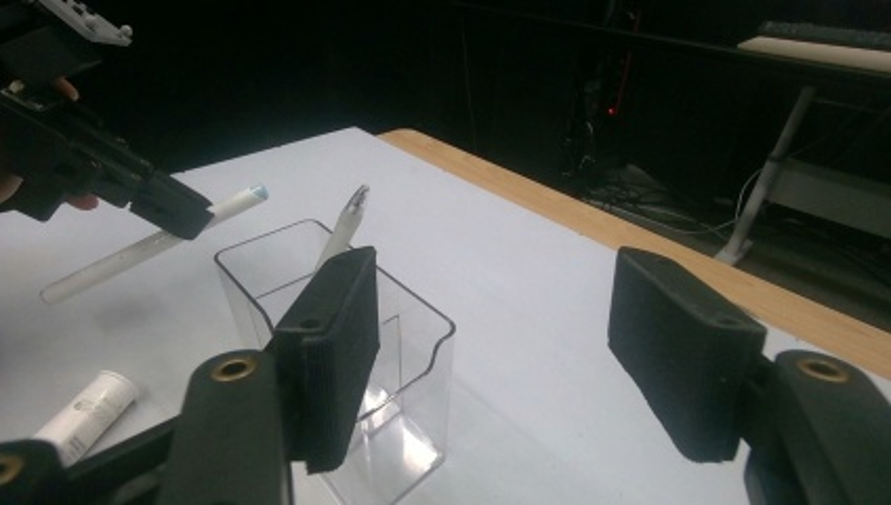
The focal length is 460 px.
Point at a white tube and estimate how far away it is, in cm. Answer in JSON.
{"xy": [83, 421], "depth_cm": 24.6}
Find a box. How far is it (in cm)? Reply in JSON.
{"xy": [267, 266], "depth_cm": 26.4}
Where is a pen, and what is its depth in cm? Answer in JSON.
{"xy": [122, 259], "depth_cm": 28.4}
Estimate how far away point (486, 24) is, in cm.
145.2
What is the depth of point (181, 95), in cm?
89.1
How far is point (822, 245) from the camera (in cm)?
176.7
